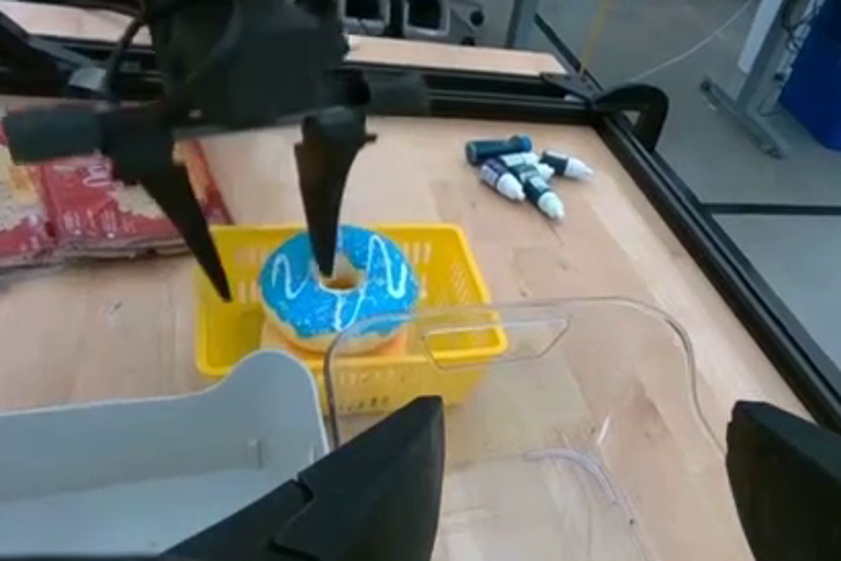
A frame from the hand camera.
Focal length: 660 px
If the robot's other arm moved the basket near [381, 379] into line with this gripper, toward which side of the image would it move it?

right

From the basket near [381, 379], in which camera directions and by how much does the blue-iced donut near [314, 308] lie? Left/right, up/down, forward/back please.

left: 3.3 centimeters, up: 3.6 centimeters and back: 0.2 centimeters

